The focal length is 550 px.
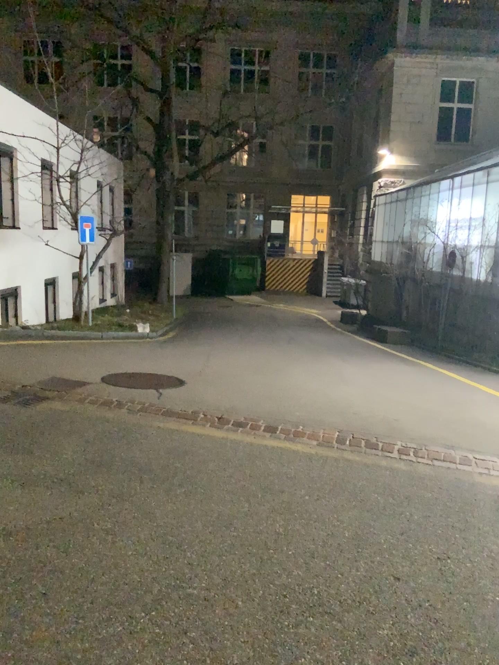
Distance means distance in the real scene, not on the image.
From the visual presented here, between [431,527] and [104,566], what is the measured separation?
1.97m

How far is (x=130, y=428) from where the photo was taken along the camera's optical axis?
15.6 feet

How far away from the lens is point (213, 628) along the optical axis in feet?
7.86

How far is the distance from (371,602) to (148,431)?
8.49 ft

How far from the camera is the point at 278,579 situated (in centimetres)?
278

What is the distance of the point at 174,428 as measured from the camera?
487cm

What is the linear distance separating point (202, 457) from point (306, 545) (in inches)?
54.9

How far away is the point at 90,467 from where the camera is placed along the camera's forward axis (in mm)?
3916

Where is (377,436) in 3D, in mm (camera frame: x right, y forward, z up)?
(1136, 4895, -985)

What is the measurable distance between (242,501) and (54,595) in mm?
1366

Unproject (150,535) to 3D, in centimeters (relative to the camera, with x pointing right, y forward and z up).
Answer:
(-55, 310, -118)

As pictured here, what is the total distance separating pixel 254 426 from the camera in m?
4.99

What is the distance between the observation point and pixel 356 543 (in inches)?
125

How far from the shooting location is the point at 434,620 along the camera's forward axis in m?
2.56

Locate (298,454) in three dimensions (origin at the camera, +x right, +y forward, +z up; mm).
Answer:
(410, 4496, -1052)

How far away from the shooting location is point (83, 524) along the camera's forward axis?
314 centimetres
